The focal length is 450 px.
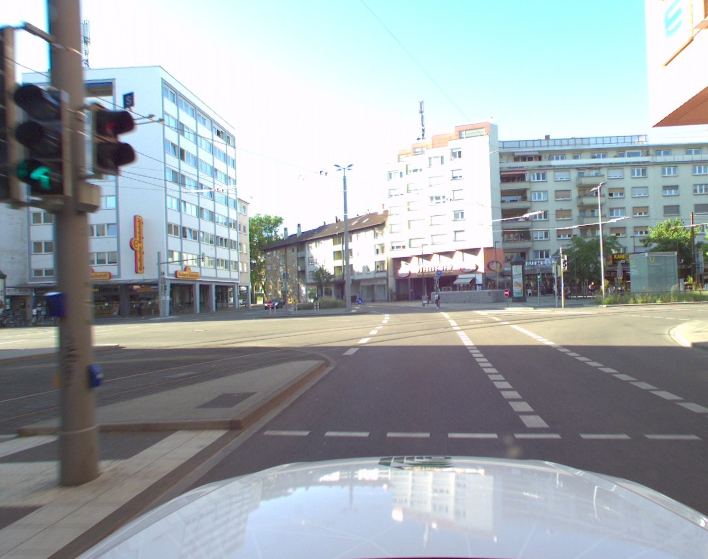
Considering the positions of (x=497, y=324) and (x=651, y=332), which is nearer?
(x=651, y=332)

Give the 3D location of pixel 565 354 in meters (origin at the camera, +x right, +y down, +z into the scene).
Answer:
(5.06, 1.75, 9.97)

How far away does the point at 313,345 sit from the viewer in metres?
13.6

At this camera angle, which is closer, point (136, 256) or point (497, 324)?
point (497, 324)

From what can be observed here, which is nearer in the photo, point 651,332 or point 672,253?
point 651,332

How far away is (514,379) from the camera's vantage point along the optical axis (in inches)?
290

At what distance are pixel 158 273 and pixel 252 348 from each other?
37.3 meters

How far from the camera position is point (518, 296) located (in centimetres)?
4614

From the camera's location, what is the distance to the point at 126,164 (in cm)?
412

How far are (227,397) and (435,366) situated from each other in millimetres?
4213

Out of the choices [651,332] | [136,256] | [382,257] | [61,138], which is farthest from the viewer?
[382,257]

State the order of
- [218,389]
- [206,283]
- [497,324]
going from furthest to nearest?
[206,283], [497,324], [218,389]

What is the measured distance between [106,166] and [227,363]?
24.4 feet

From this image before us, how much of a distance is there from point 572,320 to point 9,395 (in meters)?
18.3

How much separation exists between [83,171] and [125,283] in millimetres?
48383

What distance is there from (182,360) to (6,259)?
46101 millimetres

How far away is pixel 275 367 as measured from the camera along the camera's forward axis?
894 cm

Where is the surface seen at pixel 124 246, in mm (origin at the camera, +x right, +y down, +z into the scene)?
(-22369, -3148, 47747)

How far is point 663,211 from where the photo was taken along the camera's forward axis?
188 feet

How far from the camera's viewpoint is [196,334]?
19.3m

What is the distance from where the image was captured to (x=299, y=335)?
56.9 feet

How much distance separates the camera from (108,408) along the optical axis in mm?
6156

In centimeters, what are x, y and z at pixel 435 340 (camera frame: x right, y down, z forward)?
(266, 190, 1384)
